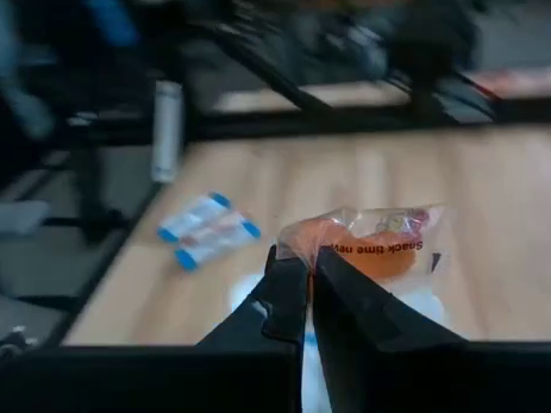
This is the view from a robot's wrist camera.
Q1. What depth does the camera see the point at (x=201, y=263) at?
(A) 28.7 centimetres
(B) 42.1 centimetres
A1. B

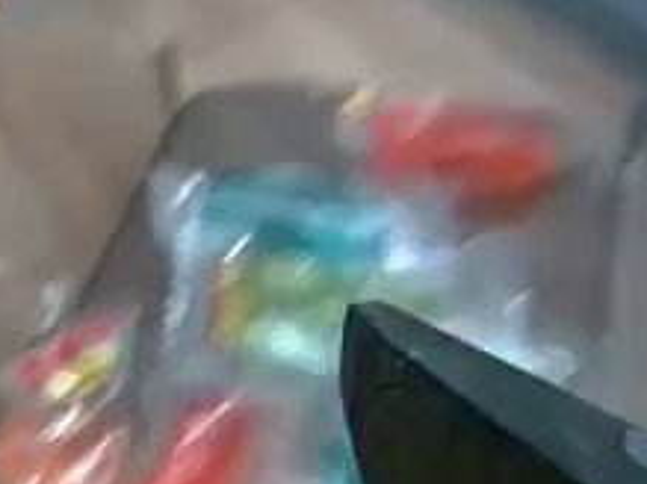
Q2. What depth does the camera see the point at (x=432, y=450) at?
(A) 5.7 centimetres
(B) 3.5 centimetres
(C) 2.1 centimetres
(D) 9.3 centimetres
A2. D

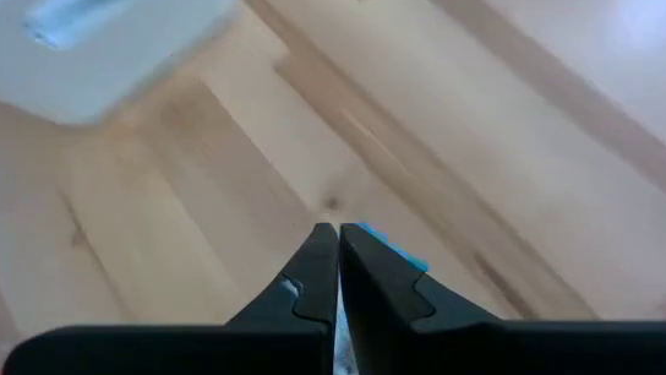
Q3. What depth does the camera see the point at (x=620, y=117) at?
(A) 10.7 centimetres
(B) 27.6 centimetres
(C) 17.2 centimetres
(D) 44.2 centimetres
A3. C

